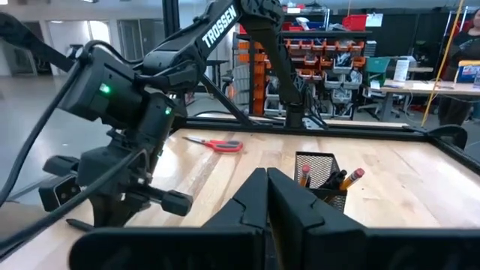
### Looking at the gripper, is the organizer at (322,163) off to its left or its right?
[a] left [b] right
b

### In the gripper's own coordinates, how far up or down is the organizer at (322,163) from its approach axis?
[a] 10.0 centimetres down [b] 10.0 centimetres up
a

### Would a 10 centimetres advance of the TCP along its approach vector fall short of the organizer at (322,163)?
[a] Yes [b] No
a

